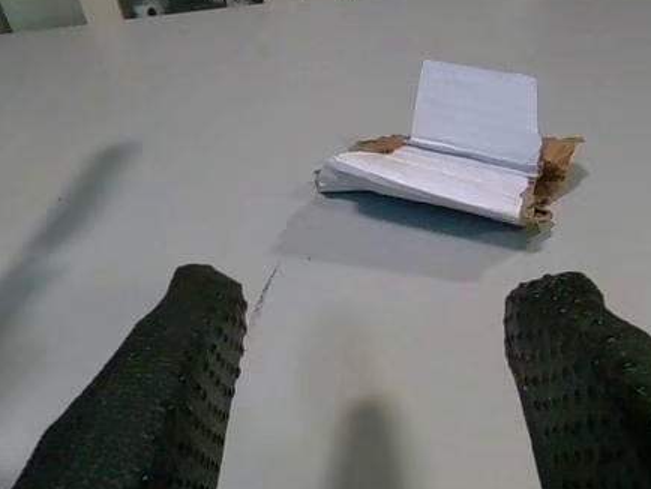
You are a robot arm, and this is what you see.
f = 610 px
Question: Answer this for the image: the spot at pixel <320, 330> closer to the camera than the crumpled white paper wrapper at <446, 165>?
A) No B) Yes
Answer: B)

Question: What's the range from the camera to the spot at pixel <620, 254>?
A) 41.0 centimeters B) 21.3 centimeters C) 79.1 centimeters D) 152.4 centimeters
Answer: B)

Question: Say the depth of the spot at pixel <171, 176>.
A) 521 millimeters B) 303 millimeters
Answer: B)

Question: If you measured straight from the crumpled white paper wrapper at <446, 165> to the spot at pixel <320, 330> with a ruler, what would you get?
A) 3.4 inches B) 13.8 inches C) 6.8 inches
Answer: A)

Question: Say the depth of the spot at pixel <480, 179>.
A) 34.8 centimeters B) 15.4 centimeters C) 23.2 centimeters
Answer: C)

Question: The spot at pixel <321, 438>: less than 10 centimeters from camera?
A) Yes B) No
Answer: B)

